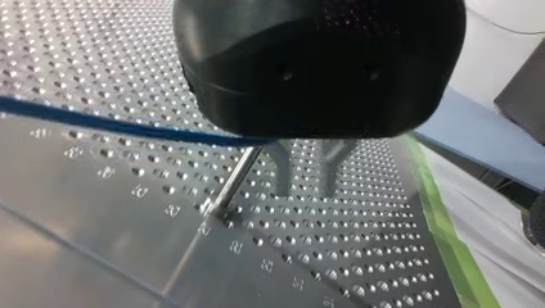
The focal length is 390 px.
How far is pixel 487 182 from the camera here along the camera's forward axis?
875 millimetres

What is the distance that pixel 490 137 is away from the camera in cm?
102.0

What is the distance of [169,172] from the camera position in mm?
239

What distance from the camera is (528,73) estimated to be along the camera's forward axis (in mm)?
1294

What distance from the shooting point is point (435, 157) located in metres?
0.754

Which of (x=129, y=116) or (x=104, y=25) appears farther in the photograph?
(x=104, y=25)

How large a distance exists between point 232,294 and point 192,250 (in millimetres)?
30

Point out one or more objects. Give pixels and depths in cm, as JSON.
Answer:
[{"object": "upright post", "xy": [234, 184], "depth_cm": 22.5}]

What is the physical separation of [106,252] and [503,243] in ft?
1.750

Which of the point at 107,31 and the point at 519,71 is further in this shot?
the point at 519,71

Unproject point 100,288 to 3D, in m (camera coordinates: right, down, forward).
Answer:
(-0.068, 0.047, 0.151)

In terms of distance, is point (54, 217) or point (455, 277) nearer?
point (54, 217)

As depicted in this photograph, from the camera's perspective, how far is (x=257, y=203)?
26.4 centimetres

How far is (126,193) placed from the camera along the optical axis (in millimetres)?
203

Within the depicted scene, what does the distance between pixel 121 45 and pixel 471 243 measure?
0.419 metres

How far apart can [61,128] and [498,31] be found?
4.763ft

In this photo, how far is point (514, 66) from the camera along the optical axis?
1.338 metres

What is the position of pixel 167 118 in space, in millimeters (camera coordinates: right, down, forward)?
(-83, -36, 299)
